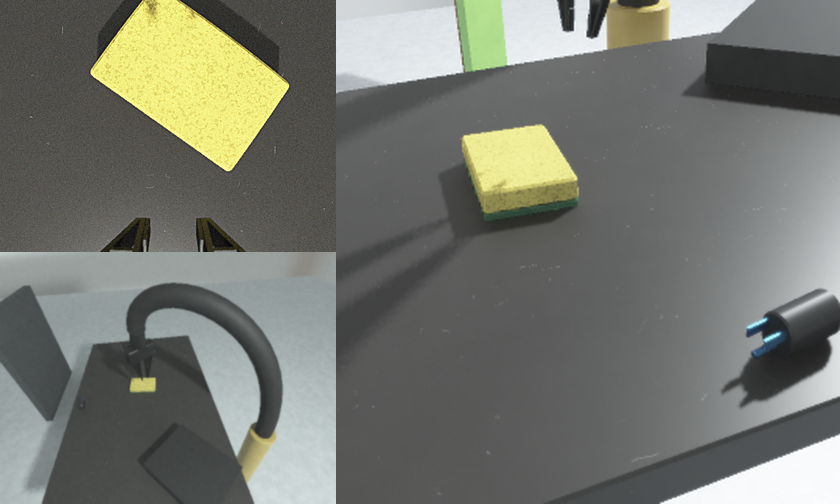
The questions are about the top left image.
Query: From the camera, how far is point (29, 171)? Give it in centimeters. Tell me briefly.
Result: In this image, the depth of point (29, 171) is roughly 23.1 cm.
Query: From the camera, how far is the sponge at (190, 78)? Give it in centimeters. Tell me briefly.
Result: In this image, the depth of the sponge at (190, 78) is roughly 20.7 cm.
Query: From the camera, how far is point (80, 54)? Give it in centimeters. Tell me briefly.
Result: In this image, the depth of point (80, 54) is roughly 22.7 cm.
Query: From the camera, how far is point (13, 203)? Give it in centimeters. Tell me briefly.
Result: In this image, the depth of point (13, 203) is roughly 23.1 cm.
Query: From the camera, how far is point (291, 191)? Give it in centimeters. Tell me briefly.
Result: In this image, the depth of point (291, 191) is roughly 24.0 cm.
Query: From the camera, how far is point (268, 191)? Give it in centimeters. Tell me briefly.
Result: In this image, the depth of point (268, 191) is roughly 23.9 cm.
